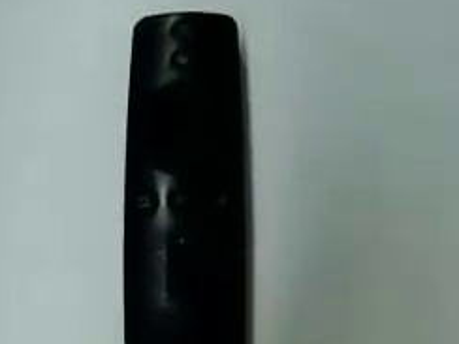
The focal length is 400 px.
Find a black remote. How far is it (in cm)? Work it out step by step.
Location: (185, 228)
Opposite edges: (125, 237), (251, 237)
Apparent size = 251 - 125 = 126 px
Real size ≈ 3.8 cm
Distance = focal length * real size / apparent size = 400 * 3.8 / 126 = 12.1 cm
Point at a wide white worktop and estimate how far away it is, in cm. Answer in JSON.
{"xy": [420, 172], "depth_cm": 13.2}
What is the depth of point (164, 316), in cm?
11.1
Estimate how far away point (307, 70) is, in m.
0.139
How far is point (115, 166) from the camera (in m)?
0.136
